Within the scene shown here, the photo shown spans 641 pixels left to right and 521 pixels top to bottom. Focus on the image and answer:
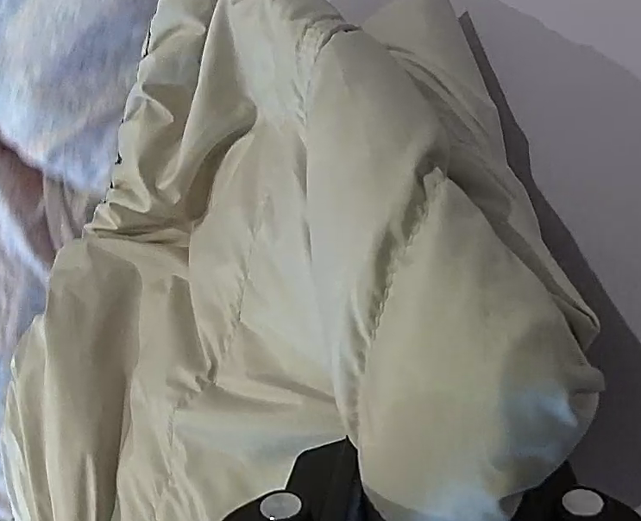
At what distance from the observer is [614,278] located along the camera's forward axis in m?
0.132

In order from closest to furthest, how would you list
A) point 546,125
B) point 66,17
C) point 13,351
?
point 546,125 → point 66,17 → point 13,351

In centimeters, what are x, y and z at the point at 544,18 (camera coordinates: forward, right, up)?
(16.0, 7.4, 8.6)

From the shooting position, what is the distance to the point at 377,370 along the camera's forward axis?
8.8 cm

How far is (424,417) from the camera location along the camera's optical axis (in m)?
0.080

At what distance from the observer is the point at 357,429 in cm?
9.3

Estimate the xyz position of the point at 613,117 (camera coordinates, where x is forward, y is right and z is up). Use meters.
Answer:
(0.137, 0.086, 0.044)

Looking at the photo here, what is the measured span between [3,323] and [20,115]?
196 millimetres

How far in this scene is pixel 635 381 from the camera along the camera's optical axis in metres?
0.123

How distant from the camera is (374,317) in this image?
0.092m

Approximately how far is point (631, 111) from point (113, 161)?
34.0cm

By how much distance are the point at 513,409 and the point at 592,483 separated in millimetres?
83

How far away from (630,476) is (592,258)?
6.4 centimetres

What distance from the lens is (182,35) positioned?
24.0 centimetres

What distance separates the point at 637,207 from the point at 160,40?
0.226 meters

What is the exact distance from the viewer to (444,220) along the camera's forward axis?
9.0cm

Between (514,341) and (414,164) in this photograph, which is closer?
(514,341)

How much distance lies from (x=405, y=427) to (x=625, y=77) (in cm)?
12.6

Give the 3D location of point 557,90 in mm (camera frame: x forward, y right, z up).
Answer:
(153, 75, 56)

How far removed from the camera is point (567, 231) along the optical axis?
0.476 ft

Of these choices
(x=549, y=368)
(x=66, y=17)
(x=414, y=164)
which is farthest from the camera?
(x=66, y=17)

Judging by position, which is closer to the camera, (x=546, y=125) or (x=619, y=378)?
(x=619, y=378)
